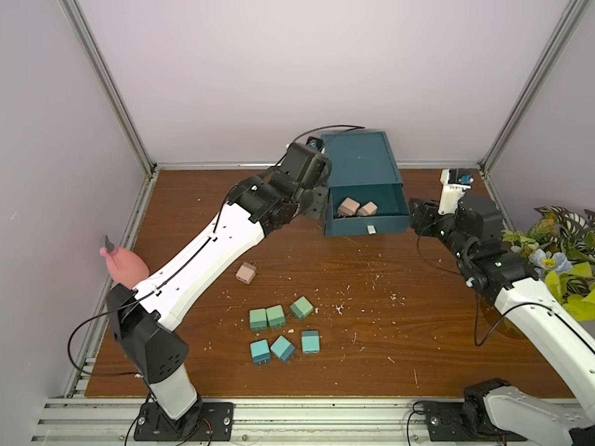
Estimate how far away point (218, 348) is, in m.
0.855
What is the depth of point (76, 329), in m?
0.446
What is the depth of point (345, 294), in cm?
93.8
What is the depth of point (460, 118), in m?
1.101
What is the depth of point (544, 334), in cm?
47.5
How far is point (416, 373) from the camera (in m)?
0.812
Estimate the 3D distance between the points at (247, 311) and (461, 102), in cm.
86.6
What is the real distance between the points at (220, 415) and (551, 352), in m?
0.631
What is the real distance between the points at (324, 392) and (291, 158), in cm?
54.6
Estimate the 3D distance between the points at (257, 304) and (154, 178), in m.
0.614
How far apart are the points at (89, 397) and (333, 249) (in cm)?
68.4
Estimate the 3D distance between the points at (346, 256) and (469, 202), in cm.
46.8
